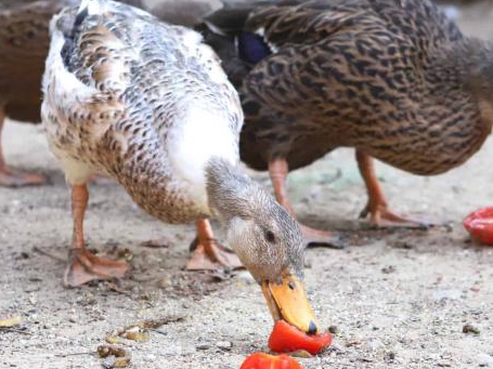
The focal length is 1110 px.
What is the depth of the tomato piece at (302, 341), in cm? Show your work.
Edges: (270, 333), (328, 347)
Real size ≈ 20.5 cm
Size in the image = sqrt((328 - 270)^2 + (347 - 333)^2) = 60 px
Depth = focal length * real size / size in the image = 1110 * 20.5 / 60 = 379.2 cm
